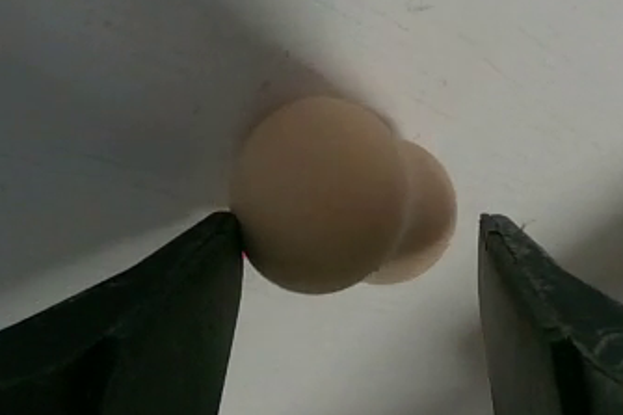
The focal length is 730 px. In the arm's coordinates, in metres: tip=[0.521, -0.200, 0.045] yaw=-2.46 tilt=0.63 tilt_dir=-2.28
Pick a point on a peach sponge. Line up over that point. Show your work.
Peach sponge: at (333, 192)
Spot straight below the gripper: (357, 228)
Error right in the image: about -0.005 m
Error up in the image: about 0.014 m
Image right, in the arm's axes = (cos(yaw), sin(yaw)) = (cos(-2.46), sin(-2.46)) = (-0.777, -0.630)
Image up, in the arm's axes = (-sin(yaw), cos(yaw)) = (0.630, -0.777)
Move = error right * image right + error up * image up = -0.005 * (-0.777, -0.630) + 0.014 * (0.630, -0.777) = (0.013, -0.008) m
Target = tip + move = (0.521, -0.200) + (0.013, -0.008) = (0.534, -0.208) m
Length of the move = sqrt(0.013^2 + (-0.008)^2) = 0.015 m
Lined up to begin with (within 0.02 m)? 0.015 < 0.02, so yes
